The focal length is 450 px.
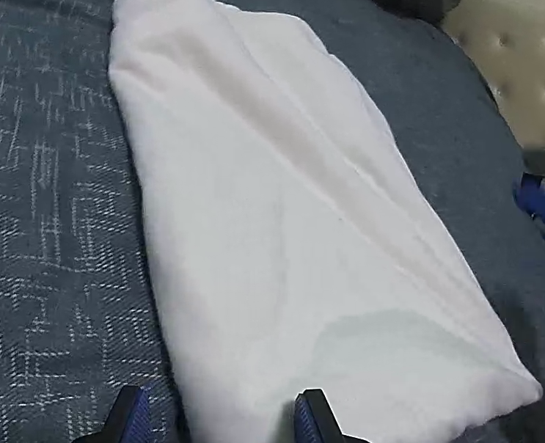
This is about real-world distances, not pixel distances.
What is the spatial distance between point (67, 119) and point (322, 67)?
0.572 feet

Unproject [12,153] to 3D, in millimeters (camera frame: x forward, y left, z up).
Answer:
(145, 94, 28)

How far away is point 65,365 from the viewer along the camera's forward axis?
0.395 feet

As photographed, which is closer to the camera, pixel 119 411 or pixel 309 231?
pixel 119 411

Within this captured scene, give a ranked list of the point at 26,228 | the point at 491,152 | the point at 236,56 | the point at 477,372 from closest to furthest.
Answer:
the point at 26,228 < the point at 477,372 < the point at 236,56 < the point at 491,152

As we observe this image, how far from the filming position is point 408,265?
0.719ft

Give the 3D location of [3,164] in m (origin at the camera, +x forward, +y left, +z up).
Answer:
(0.140, 0.095, 0.023)

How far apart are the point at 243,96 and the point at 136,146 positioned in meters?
0.063

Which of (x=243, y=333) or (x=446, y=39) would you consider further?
(x=446, y=39)

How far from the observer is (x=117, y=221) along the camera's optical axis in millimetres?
160

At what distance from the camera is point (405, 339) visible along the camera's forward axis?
0.175m

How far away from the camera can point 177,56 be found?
210mm

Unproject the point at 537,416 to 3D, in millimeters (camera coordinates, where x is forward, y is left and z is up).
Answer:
(288, -214, -143)

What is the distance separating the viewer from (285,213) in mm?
188

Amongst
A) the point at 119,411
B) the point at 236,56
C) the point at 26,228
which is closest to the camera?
the point at 119,411

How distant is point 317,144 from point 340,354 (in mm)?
111

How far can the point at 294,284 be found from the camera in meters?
0.164

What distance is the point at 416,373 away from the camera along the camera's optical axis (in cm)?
16.1

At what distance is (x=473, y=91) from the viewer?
0.940m

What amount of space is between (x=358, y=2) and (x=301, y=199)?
2.402 feet

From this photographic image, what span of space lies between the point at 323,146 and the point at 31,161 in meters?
0.138

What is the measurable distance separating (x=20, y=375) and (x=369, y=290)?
0.138 metres

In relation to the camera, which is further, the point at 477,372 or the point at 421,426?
the point at 477,372
